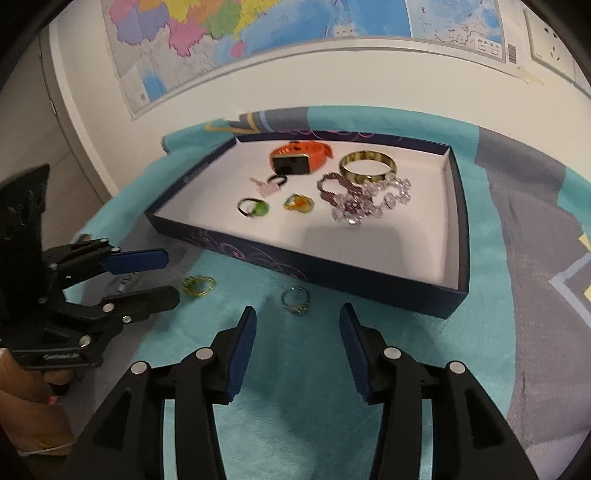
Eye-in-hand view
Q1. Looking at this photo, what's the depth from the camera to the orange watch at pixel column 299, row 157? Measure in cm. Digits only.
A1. 22.1

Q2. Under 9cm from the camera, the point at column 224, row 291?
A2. No.

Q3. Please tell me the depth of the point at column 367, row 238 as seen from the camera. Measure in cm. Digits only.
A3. 16.4

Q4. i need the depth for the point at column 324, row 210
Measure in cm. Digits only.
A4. 19.2

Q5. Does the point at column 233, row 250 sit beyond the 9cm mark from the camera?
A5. Yes.

